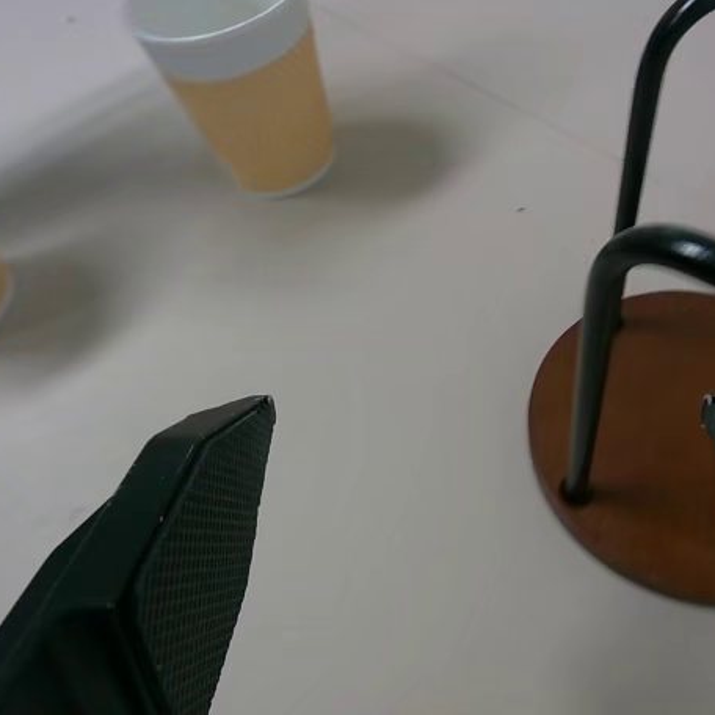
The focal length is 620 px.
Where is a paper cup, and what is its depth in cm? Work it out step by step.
Position in the image: (256, 63)
Opposite edges: (172, 89), (317, 63)
Size in pixels = √((317 - 172)² + (89 - 63)²) = 147 px
Real size ≈ 5.9 cm
Depth = focal length × real size / size in pixels = 620 × 5.9 / 147 = 24.9 cm
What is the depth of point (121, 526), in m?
0.06
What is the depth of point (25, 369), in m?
0.26
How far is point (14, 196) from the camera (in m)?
0.32
